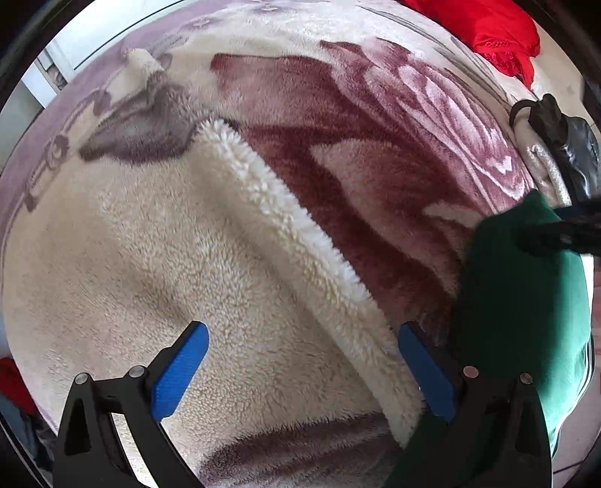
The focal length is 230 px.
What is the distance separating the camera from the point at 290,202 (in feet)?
0.37

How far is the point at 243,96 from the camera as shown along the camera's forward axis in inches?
5.95

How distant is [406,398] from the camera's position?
101 mm

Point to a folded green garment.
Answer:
(522, 300)

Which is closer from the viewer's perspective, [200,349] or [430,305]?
[200,349]

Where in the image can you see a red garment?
(488,26)

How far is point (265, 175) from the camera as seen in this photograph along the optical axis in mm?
116

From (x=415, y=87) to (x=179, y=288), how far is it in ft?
0.96

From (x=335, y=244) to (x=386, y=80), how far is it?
0.623 feet

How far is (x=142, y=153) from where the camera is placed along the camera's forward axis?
13.1 centimetres

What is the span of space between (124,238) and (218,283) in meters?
0.07

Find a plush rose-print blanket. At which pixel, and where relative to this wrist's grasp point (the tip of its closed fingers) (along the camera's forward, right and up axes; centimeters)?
(375, 124), offset (2.9, 5.9, 14.1)

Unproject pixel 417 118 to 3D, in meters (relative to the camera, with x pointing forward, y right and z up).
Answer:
(0.172, 0.108, 0.130)

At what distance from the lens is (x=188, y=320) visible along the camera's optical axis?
0.12m

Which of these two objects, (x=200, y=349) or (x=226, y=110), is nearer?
(x=200, y=349)

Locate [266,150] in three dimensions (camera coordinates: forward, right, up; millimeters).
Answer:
(141, -24, 69)

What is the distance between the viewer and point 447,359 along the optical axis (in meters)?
0.07

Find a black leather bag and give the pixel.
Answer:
[567, 149]

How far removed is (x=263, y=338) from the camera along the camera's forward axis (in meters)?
0.12

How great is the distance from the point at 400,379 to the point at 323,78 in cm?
23.5
